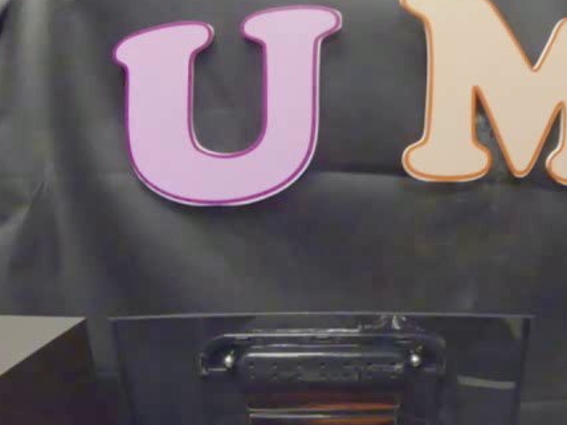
The estimated depth of the dark handle at 321,355 from the camera is 0.309 metres.
From the viewpoint of this photo, the black cloth wall at 351,248 is 0.536 metres away.
As the crow flies, the spot at pixel 260,133 to the black cloth wall at 351,248 is 0.203 metres.
In camera coordinates, the spot at pixel 17,129 has a depth of 0.603 metres.
Of the spot at pixel 464,336 and the spot at pixel 260,133, the one nearer the lens is the spot at pixel 464,336.
The direct distance between the dark handle at 321,355 and the spot at pixel 17,129 works out to 0.627 metres.
A string stretched from the spot at pixel 464,336 to the spot at pixel 172,89 would measure 0.494 metres.
distance from the spot at pixel 213,301 to the spot at pixel 473,417 is roughly 0.383 metres
